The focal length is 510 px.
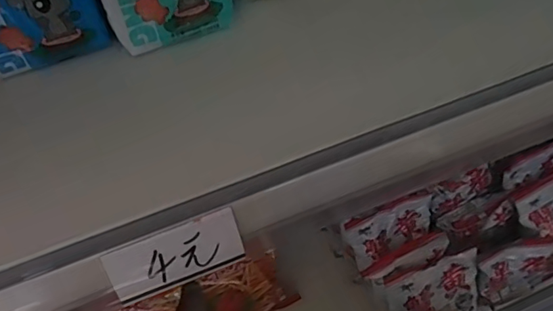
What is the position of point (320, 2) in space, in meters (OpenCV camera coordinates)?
(0.032, -0.114, 0.386)

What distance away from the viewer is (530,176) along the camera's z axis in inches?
30.72

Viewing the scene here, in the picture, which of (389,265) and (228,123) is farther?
(389,265)

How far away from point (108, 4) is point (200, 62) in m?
0.079

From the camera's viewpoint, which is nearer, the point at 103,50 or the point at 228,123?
the point at 103,50

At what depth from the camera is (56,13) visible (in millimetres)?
330

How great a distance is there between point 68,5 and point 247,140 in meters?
0.158

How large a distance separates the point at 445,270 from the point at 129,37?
519 millimetres

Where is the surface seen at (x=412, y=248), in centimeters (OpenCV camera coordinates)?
(18.4, 12.7, 70.0)

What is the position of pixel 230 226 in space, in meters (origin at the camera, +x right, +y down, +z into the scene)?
(-0.026, 0.041, 0.292)

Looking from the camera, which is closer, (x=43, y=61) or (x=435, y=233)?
(x=43, y=61)

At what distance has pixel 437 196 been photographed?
2.476ft

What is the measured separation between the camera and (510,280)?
0.720 meters

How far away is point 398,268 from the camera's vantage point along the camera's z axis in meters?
0.679

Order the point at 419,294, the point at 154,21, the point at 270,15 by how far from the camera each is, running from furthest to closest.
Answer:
the point at 419,294 → the point at 270,15 → the point at 154,21

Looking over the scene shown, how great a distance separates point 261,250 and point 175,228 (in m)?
0.443

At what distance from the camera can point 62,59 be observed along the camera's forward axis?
35.0cm

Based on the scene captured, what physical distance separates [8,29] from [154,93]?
0.105 metres

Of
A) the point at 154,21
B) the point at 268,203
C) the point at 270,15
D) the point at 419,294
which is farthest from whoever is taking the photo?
the point at 419,294

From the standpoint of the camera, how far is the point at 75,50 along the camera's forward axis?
1.147 ft

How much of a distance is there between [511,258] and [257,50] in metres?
0.502

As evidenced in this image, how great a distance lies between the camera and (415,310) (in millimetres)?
675

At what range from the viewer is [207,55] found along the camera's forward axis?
1.257ft
